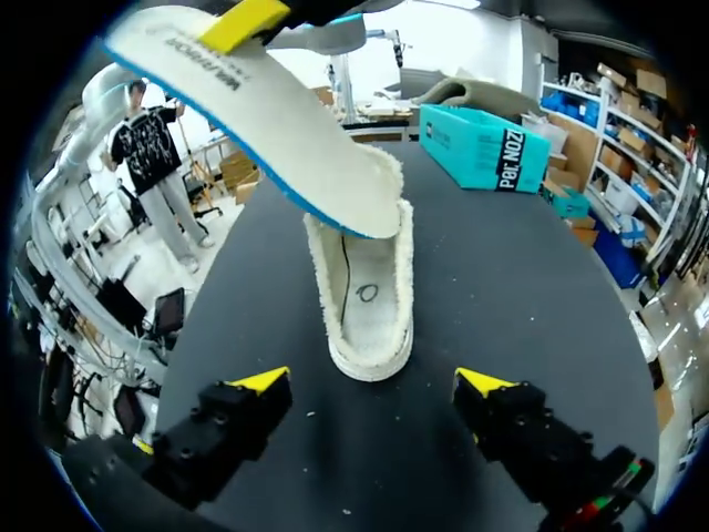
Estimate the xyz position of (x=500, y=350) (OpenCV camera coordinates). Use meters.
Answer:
(0.134, 0.069, 0.204)

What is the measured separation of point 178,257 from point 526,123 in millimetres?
3148

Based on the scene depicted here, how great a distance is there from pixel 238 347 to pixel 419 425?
0.669 ft

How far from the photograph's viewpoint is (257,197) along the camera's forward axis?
470 mm

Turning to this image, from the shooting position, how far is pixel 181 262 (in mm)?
1542

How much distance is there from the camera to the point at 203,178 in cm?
214.6

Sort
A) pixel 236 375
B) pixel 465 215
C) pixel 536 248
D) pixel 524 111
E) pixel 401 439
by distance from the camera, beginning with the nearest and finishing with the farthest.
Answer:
pixel 401 439, pixel 236 375, pixel 536 248, pixel 465 215, pixel 524 111

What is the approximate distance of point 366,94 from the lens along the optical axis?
238.8cm

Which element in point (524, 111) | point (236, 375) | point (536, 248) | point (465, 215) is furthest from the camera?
point (524, 111)

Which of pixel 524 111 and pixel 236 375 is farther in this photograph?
pixel 524 111

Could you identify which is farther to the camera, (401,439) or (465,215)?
(465,215)

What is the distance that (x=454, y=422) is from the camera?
0.540ft

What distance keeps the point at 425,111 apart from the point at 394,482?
763mm

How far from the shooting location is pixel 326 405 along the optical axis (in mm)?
185

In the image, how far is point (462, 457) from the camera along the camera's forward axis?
14.2 centimetres

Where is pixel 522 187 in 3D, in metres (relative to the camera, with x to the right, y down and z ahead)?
(0.351, -0.218, 0.417)

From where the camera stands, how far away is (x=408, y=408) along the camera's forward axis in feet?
0.586

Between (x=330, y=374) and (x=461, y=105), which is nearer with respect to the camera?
(x=330, y=374)

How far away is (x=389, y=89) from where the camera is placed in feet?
7.467

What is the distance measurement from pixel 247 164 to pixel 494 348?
120.61 inches

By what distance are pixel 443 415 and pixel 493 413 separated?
13.0 centimetres

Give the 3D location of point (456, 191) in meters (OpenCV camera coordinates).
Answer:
(0.178, -0.186, 0.423)

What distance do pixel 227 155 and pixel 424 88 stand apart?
2.832 meters
